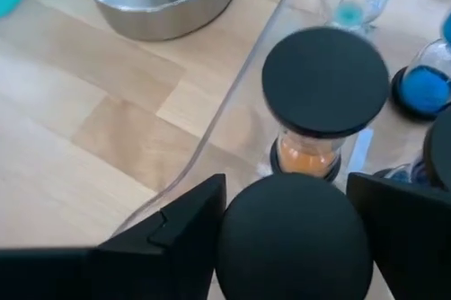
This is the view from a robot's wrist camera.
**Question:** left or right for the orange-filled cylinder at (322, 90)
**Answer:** right

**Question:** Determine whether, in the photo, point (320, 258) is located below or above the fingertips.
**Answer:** below

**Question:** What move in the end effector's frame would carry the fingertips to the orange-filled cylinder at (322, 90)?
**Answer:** right 11 mm, up 35 mm, forward 7 mm

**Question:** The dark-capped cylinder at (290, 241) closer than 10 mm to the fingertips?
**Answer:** no

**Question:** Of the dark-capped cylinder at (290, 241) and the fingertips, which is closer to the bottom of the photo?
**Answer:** the dark-capped cylinder at (290, 241)

